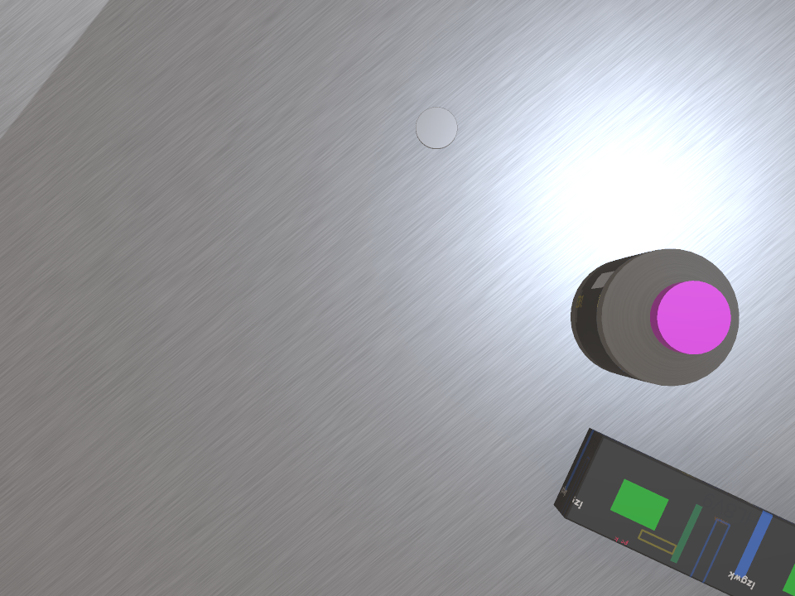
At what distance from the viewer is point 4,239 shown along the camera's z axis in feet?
1.898

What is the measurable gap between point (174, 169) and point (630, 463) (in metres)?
0.276

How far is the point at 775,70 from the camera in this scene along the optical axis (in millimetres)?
580

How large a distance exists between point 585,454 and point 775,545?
0.327 feet

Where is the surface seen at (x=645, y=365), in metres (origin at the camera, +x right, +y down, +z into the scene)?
(0.108, 0.029, 0.481)

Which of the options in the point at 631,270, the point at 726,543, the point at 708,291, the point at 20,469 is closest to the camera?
the point at 708,291

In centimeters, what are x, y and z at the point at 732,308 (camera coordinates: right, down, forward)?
(14.6, 0.5, 48.3)

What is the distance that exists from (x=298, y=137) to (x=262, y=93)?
30 mm

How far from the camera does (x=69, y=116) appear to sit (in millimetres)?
580

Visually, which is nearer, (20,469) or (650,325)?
(650,325)

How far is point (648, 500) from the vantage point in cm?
53.7

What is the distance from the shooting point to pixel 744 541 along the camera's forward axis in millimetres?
536

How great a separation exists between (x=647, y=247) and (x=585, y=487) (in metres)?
0.131

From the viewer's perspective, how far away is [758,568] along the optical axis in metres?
0.536

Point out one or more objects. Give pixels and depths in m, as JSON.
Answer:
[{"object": "bottle", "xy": [657, 317], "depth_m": 0.451}]

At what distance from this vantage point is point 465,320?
578 millimetres

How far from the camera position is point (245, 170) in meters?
0.579

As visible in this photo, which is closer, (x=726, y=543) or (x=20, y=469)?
(x=726, y=543)
